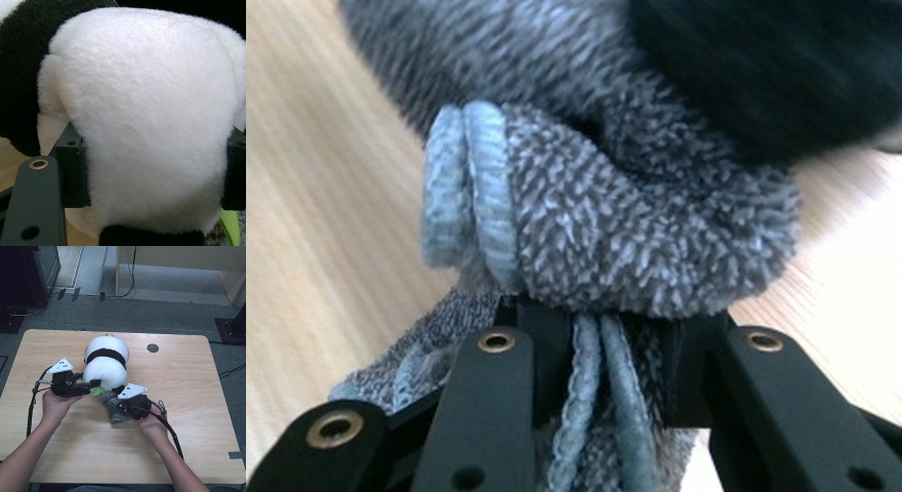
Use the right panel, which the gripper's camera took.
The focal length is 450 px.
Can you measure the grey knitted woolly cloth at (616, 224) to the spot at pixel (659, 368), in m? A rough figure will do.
0.03 m

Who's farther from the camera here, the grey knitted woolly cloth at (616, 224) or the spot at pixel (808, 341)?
the spot at pixel (808, 341)

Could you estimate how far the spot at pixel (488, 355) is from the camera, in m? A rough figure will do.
0.07 m

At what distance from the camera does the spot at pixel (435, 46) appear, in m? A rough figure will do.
0.09 m

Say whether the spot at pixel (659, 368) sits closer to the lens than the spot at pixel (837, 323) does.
yes

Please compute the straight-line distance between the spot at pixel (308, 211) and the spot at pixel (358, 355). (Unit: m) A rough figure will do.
0.06 m

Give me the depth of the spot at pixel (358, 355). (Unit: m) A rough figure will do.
0.14 m

